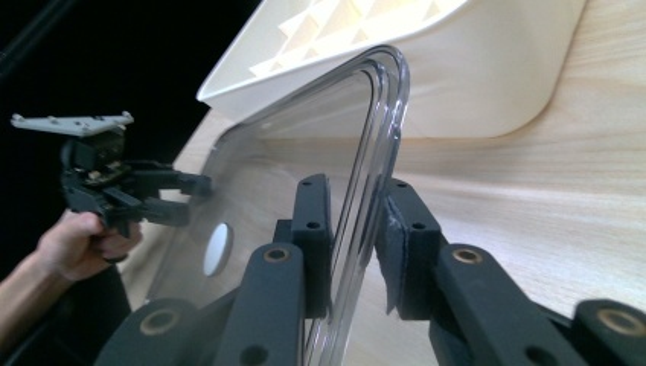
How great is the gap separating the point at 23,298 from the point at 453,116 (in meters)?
0.453

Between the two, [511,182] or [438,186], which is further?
[438,186]

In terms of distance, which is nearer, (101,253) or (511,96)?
(511,96)

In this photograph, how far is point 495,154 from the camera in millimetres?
159

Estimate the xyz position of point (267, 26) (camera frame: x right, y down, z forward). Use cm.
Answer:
(-6.1, -17.2, 36.4)

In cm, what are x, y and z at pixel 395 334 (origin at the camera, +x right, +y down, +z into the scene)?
(3.2, 6.7, 14.5)

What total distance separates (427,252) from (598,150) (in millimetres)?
107

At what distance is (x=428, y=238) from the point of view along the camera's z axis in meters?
0.074

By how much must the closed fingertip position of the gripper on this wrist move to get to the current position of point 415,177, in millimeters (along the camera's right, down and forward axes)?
(43, -9, 73)

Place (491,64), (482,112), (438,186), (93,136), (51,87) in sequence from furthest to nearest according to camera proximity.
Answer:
(51,87) → (93,136) → (438,186) → (482,112) → (491,64)

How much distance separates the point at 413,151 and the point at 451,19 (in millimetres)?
93

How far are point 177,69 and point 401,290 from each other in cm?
132.1

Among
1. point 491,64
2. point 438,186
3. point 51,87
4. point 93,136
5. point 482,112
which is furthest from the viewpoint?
point 51,87

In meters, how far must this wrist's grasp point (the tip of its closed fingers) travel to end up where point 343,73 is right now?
0.066

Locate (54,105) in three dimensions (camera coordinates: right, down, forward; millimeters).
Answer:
(-838, -239, 1026)

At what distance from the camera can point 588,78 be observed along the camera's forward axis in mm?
149

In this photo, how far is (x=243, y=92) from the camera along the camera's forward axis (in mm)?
245

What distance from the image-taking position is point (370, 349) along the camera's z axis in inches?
5.86

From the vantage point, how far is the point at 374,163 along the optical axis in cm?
10.8

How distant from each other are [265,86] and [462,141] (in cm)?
12.5

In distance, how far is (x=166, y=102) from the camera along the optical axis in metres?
1.188

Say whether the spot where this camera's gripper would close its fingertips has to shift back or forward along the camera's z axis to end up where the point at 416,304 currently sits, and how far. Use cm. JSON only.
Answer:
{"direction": "back", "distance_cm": 3.5}

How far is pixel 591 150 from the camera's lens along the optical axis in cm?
13.2

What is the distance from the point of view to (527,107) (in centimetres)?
14.7

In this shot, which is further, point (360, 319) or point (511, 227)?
point (360, 319)

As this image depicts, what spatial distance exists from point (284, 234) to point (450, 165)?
0.396ft

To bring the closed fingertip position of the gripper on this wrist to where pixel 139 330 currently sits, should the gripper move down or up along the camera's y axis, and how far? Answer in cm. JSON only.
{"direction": "down", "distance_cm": 1.7}
